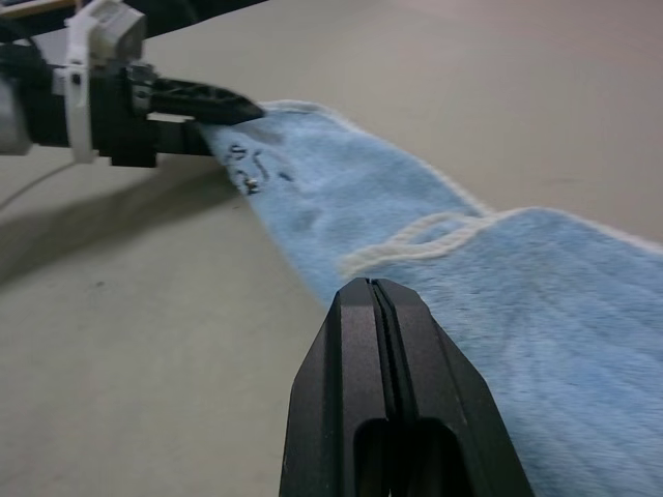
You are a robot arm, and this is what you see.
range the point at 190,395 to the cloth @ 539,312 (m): 0.146
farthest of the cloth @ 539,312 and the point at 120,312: point at 120,312
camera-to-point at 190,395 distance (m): 0.179
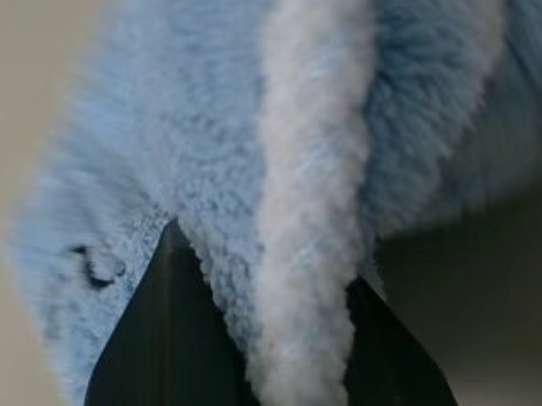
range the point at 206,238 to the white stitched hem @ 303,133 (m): 0.014
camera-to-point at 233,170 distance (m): 0.068
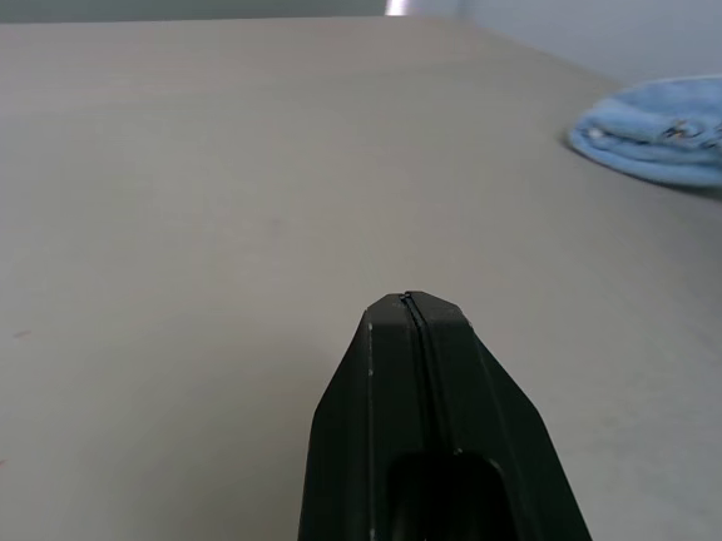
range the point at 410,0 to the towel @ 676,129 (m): 0.661
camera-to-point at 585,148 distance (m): 0.420
